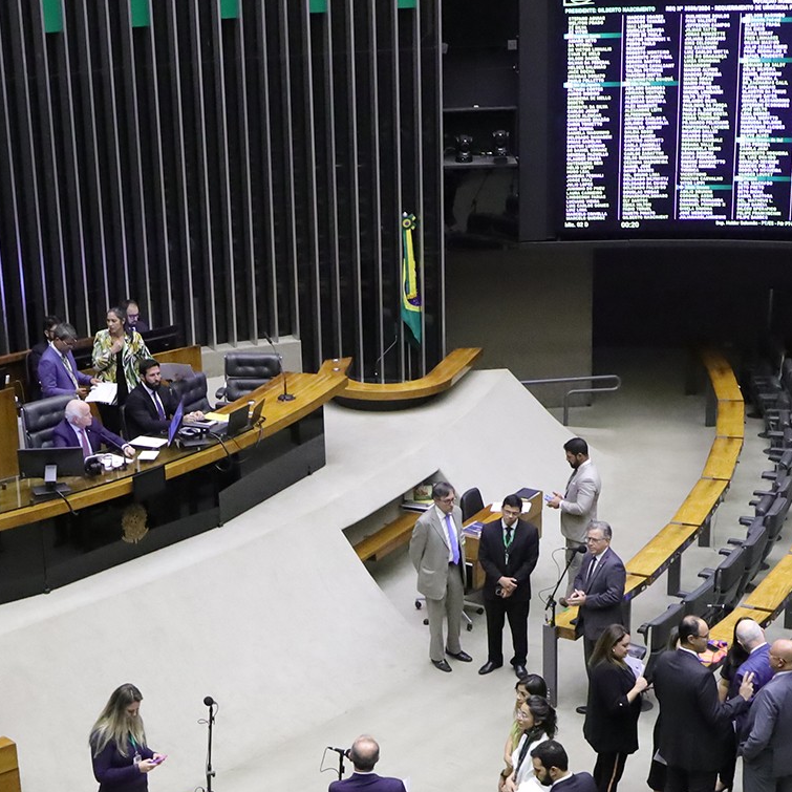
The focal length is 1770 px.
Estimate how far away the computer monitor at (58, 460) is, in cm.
1036.7
